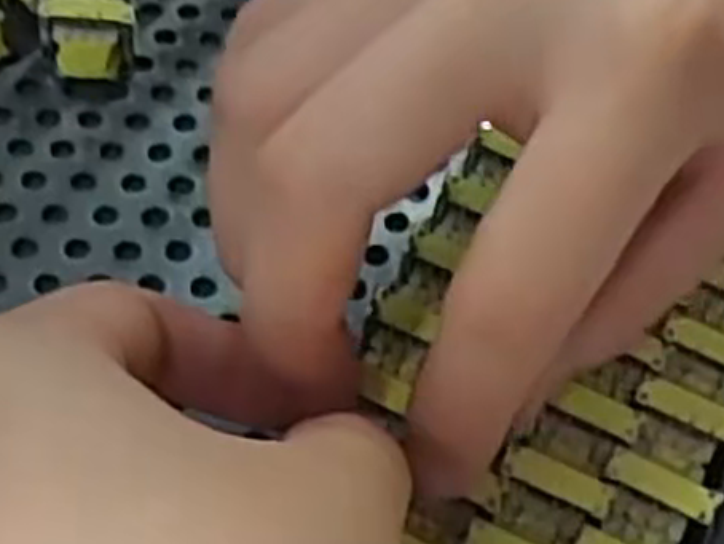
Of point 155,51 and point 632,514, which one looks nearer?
point 632,514

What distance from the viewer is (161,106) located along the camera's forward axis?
0.899 feet

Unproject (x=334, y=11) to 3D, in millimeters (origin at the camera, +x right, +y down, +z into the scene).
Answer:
(-4, -40, 189)

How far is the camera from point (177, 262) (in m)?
0.25

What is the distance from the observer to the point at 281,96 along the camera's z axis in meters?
0.18

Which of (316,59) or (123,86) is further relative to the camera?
(123,86)

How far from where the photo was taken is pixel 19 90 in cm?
27.2

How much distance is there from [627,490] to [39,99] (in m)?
0.15

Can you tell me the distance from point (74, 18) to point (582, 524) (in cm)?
14.8

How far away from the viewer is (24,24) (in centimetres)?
27.7

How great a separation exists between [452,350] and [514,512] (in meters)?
0.04

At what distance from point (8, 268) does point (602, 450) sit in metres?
0.12

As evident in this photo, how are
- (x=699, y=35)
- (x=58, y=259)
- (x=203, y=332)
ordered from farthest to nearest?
(x=58, y=259)
(x=203, y=332)
(x=699, y=35)

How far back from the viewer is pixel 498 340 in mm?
177

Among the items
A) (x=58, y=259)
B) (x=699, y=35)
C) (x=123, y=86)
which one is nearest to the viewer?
(x=699, y=35)

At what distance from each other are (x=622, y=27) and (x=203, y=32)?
0.464 feet

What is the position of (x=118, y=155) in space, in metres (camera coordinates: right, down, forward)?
(-0.052, -0.025, 0.265)

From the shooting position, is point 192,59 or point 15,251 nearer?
point 15,251

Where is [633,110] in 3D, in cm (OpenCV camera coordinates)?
(3.7, -2.2, 16.9)

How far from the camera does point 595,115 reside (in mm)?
172

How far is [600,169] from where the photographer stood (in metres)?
0.17

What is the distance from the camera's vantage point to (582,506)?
0.21 meters
